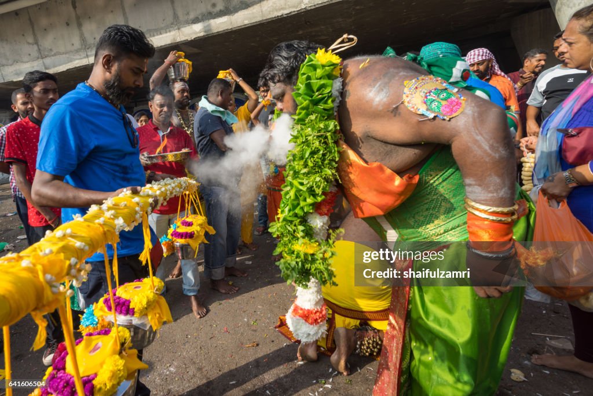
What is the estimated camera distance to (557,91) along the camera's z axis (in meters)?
3.99

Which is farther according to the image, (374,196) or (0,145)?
(0,145)

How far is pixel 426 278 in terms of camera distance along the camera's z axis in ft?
6.28

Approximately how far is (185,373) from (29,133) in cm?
252

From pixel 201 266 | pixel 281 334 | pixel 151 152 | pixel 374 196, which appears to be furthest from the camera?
pixel 201 266

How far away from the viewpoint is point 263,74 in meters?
2.02

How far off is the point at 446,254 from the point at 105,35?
7.64 ft

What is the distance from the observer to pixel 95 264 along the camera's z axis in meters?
2.05

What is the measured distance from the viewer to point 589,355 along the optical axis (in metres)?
2.41

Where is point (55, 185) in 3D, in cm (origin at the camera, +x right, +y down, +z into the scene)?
(-125, -6, 178)

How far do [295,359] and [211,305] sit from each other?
1.40 metres

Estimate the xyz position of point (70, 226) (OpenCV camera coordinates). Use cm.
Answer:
(-82, 10, 125)

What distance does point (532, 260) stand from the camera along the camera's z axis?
6.62ft

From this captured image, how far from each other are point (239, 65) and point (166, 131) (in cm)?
799

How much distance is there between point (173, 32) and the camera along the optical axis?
8.03m

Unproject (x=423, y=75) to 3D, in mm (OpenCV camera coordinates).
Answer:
(601, -583, 1627)

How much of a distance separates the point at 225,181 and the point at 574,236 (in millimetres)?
3288

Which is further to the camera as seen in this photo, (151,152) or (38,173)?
(151,152)

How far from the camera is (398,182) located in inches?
65.6

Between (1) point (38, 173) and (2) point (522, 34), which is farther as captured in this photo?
(2) point (522, 34)

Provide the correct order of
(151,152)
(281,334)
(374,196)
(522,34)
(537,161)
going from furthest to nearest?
(522,34) → (151,152) → (281,334) → (537,161) → (374,196)

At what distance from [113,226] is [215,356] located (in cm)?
209

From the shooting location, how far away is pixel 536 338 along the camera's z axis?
2895mm
